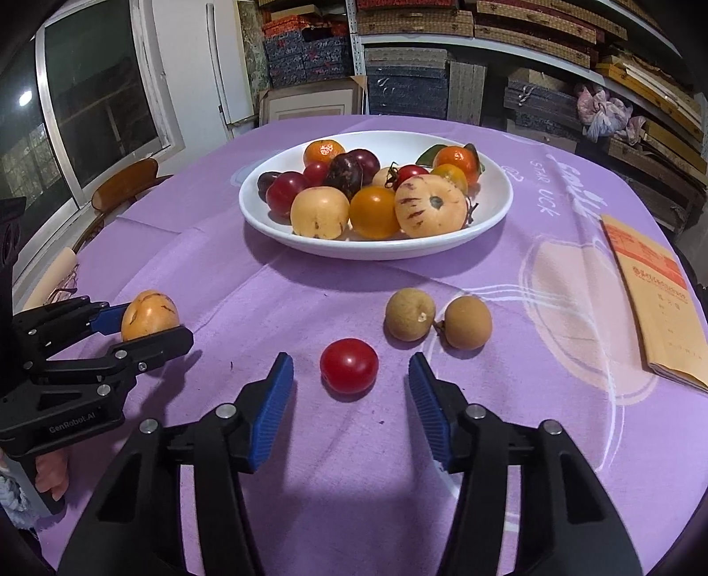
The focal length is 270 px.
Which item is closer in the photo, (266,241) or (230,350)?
(230,350)

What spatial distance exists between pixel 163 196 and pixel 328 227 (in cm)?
38.9

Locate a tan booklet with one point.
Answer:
[654, 301]

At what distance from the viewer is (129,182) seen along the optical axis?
0.721 m

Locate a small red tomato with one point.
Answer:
(349, 365)

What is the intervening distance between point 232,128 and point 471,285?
5.231ft

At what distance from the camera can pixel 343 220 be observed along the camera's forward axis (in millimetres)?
184

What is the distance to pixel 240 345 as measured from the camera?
0.513ft

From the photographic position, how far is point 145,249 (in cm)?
25.6

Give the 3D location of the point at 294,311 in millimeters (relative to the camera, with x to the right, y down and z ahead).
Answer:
(-35, 12, 171)

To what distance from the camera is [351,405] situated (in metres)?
0.127

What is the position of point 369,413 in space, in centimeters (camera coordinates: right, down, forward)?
(1.0, 5.9, 12.3)

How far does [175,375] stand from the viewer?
14.4cm

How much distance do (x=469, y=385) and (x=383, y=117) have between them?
0.608 metres

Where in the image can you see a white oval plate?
[495,208]

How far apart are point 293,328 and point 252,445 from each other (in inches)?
3.93

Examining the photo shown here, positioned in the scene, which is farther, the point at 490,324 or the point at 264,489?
the point at 490,324

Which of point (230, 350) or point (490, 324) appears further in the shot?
point (230, 350)

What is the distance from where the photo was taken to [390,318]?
141 millimetres

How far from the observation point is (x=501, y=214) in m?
0.165
